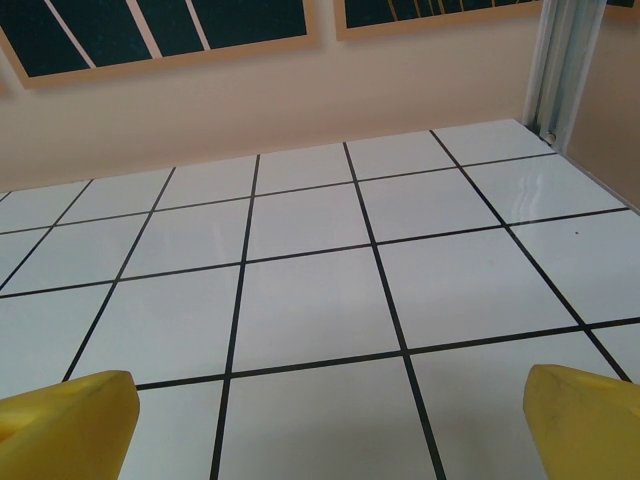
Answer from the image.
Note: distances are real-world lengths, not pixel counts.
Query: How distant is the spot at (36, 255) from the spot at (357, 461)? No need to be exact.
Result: About 0.33m
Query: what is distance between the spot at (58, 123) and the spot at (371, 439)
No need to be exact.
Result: About 0.48m
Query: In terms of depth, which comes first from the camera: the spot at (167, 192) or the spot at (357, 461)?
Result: The spot at (357, 461)
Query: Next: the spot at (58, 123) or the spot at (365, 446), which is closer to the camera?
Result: The spot at (365, 446)
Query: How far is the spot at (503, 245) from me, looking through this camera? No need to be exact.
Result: About 0.28m
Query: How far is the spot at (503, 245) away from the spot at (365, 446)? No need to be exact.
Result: About 0.17m
